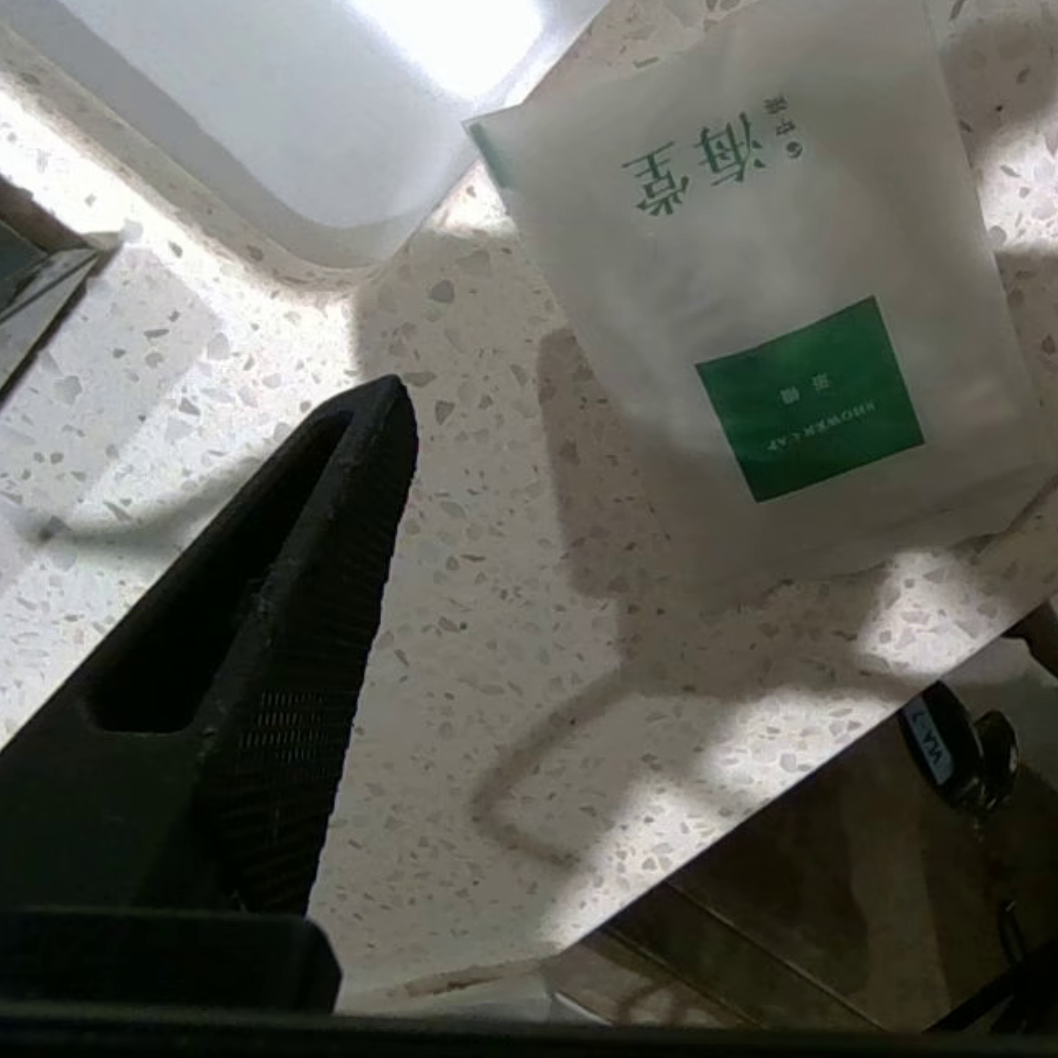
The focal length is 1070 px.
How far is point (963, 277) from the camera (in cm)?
16.3
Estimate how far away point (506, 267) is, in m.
0.175
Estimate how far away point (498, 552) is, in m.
0.201
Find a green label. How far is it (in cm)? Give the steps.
Pixel: (811, 401)
Edge pixels: (727, 436), (898, 369)
Apparent size = √((898 − 727)² + (436 − 369)²) = 184 px
True size ≈ 2.9 cm
Depth = focal length × true size ÷ apparent size = 1070 × 2.9 ÷ 184 = 16.9 cm
